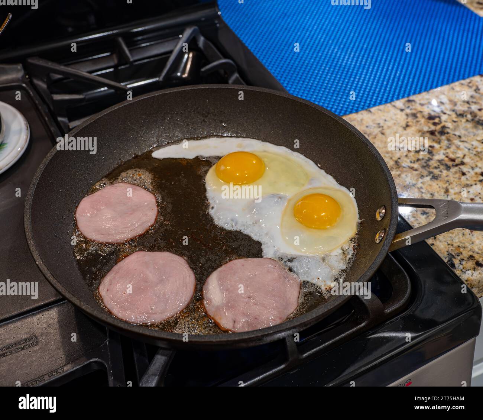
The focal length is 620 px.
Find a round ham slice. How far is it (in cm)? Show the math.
Position in the image: (250, 294)
Opposite edges: (204, 300), (299, 288)
Apparent span = sqrt((299 - 204)**2 + (300 - 288)**2) = 96 px
Actual span ~ 7.7 cm
Distance from the camera = focal length * actual span / apparent span = 620 * 7.7 / 96 = 49.7 cm
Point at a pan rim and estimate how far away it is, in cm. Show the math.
Position in the image: (220, 336)
Opposite edges: (35, 261), (394, 232)
Apparent span = sqrt((394 - 35)**2 + (261 - 232)**2) = 360 px
Actual span ~ 25.1 cm
Distance from the camera = focal length * actual span / apparent span = 620 * 25.1 / 360 = 43.2 cm
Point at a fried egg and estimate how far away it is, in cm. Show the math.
Position in the image: (278, 202)
Opposite edges: (182, 141), (350, 256)
Apparent span = sqrt((350 - 182)**2 + (256 - 141)**2) = 204 px
Actual span ~ 18.3 cm
Distance from the camera = focal length * actual span / apparent span = 620 * 18.3 / 204 = 55.6 cm
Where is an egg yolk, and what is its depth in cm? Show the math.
Position in the image: (240, 167)
Opposite edges: (215, 169), (265, 167)
Apparent span = sqrt((265 - 215)**2 + (169 - 167)**2) = 50 px
Actual span ~ 4.6 cm
Distance from the camera = focal length * actual span / apparent span = 620 * 4.6 / 50 = 57.0 cm
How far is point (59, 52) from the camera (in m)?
0.66
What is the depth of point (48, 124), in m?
0.60
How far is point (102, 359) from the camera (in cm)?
45.5
